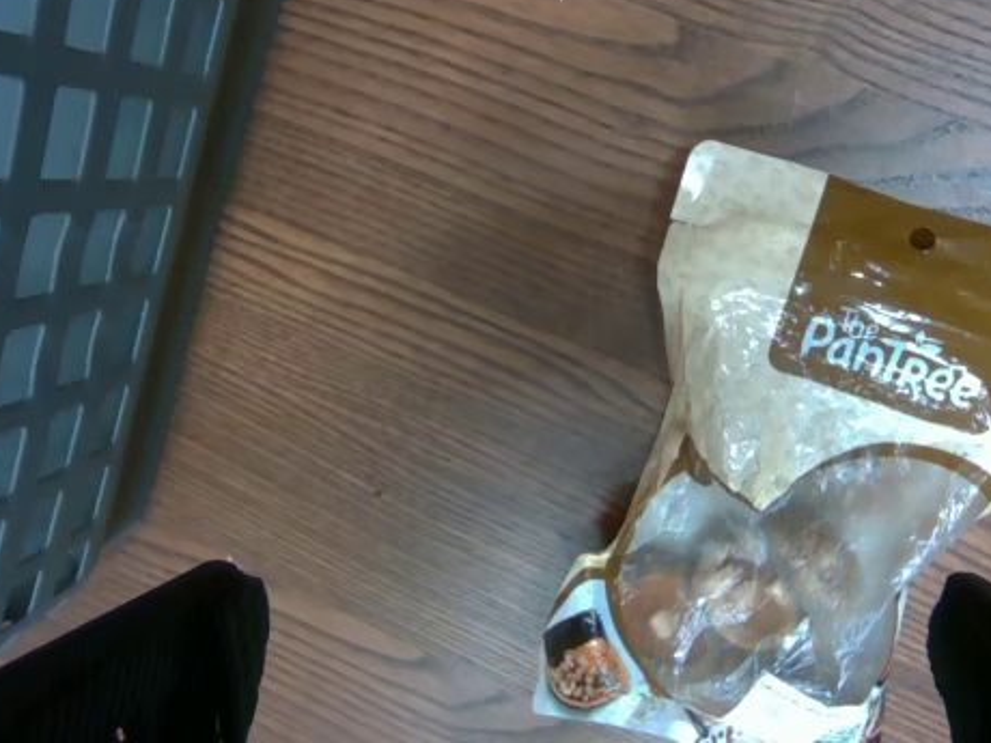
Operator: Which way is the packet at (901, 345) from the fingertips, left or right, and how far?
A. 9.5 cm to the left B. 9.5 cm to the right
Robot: B
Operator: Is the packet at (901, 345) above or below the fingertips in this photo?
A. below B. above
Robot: B
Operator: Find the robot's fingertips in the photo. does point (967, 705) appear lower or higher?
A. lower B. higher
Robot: A
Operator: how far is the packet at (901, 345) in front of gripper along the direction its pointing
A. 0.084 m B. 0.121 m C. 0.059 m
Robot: B
